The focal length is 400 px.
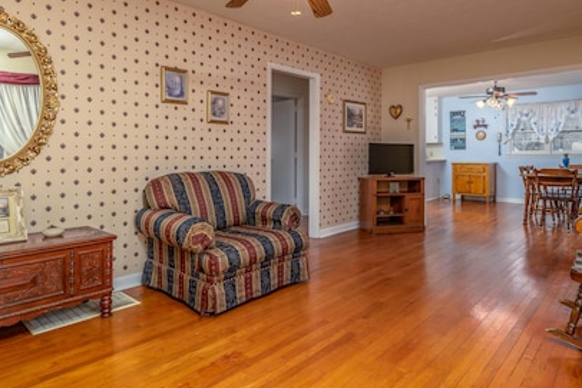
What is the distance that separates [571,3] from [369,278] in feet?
10.0

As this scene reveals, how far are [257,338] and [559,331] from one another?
1.73 metres

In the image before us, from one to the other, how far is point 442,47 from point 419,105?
1.07 meters

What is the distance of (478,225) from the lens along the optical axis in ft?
19.3

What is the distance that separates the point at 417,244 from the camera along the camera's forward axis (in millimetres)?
4759

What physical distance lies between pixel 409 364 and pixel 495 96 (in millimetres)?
5955

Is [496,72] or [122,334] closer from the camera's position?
[122,334]

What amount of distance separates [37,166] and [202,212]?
47.3 inches

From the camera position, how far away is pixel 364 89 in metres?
5.77

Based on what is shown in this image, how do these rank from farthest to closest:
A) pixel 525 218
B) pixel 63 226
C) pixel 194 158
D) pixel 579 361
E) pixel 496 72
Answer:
pixel 525 218 → pixel 496 72 → pixel 194 158 → pixel 63 226 → pixel 579 361

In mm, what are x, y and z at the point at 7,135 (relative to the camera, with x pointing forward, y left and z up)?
(2771, 1889, 411)

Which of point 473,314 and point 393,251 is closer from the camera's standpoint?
point 473,314

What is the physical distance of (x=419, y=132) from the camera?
5.80 metres

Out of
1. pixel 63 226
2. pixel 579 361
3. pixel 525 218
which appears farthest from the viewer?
pixel 525 218

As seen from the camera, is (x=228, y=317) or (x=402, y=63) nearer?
(x=228, y=317)

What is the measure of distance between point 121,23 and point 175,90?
0.69m

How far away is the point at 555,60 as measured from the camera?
4.39 metres

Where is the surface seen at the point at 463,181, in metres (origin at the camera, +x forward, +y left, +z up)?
(8.58, -3.84, 0.31)

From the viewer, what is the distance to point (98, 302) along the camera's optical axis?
3.14 m

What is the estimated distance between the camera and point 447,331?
2480mm

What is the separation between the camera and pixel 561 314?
2.67 m

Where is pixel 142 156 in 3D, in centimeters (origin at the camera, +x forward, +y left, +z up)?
(346, 125, 33)

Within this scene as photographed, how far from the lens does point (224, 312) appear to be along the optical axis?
286cm
